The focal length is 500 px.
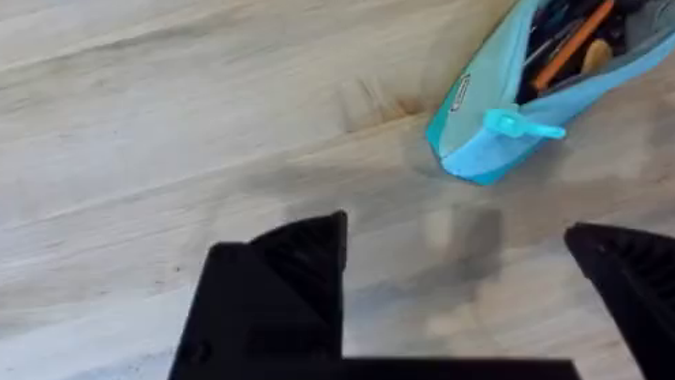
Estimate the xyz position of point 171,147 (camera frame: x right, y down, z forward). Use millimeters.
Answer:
(-149, -38, 449)

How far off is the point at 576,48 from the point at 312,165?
24.8 centimetres

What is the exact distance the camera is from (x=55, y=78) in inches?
17.73

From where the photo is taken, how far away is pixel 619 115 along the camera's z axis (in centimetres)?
45.3

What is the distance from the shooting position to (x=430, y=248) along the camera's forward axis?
0.45 m

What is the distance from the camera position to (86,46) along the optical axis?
1.483 feet

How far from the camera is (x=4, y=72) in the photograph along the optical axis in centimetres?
45.0

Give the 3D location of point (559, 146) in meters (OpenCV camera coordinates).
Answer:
(0.204, -0.040, 0.451)

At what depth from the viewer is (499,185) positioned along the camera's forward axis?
449mm

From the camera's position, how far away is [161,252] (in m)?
0.45

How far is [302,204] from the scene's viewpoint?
44.7 centimetres

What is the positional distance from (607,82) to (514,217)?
0.14 m

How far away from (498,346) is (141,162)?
1.180 feet

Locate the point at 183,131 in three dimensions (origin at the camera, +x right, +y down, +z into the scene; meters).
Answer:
(-0.138, -0.053, 0.450)

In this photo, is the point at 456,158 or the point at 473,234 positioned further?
the point at 473,234

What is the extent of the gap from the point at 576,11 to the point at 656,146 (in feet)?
0.49

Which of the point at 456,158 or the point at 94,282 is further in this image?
the point at 94,282

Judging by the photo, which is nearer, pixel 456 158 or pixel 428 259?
pixel 456 158

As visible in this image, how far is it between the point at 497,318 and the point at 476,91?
20.3 cm

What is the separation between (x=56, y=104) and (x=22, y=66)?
0.05m

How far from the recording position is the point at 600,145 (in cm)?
45.1
